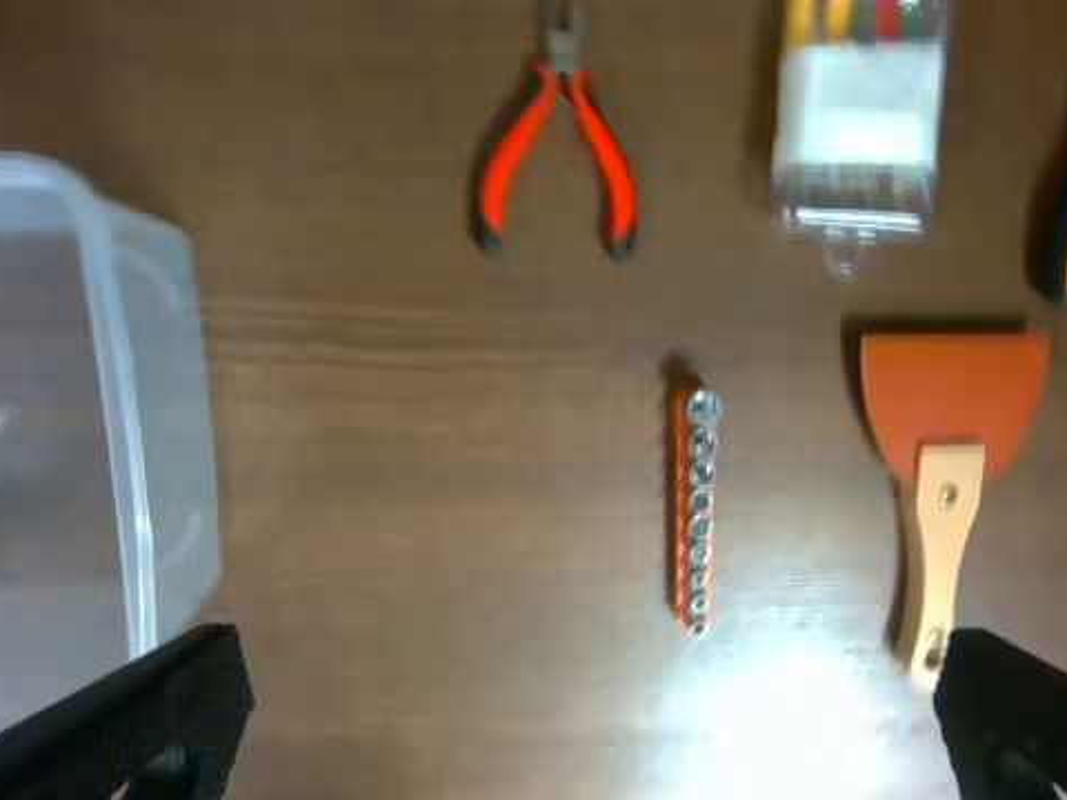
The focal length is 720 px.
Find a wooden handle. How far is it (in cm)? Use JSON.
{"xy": [943, 501], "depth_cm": 35.5}
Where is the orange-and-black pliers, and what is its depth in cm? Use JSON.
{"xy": [559, 76], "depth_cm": 31.1}
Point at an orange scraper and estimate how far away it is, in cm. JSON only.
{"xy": [954, 385], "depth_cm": 34.7}
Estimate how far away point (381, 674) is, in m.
0.348
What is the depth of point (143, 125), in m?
0.301
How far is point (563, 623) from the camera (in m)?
0.356
